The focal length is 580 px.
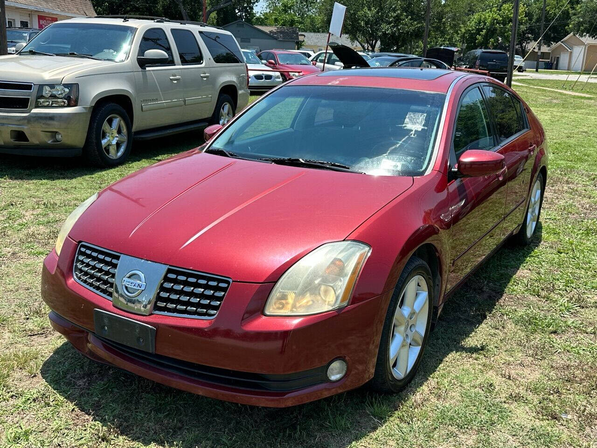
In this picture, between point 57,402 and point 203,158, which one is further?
point 203,158

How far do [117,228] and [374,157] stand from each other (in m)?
1.50

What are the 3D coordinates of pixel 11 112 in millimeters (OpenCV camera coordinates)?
(-3281, -1271, 6609)

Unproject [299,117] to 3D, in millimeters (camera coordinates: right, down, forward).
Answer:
(8, -739, 4008)

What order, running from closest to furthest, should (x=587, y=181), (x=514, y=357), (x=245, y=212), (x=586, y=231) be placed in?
(x=245, y=212), (x=514, y=357), (x=586, y=231), (x=587, y=181)

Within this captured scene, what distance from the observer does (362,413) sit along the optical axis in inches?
109

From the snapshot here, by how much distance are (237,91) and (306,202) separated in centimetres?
773

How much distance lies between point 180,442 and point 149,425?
0.65 feet

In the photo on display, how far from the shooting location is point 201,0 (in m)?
54.3

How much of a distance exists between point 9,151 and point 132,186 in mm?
4460

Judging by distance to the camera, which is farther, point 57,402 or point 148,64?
point 148,64

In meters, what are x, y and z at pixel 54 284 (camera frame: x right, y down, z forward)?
(-1.18, 0.30, 2.80)

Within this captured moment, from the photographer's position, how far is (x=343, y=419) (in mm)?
2703

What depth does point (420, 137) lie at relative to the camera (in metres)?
3.43

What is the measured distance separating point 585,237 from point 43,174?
6.09m

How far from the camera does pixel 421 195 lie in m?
3.00

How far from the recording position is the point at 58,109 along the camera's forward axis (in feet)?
21.8

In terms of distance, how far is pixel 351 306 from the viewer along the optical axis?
2.43 m

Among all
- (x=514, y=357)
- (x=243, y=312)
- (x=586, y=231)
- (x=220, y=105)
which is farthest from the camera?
(x=220, y=105)

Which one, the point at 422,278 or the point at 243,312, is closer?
the point at 243,312

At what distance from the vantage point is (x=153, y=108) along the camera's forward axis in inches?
317

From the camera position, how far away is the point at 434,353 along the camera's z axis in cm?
336

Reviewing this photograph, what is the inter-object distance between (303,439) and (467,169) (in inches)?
67.0
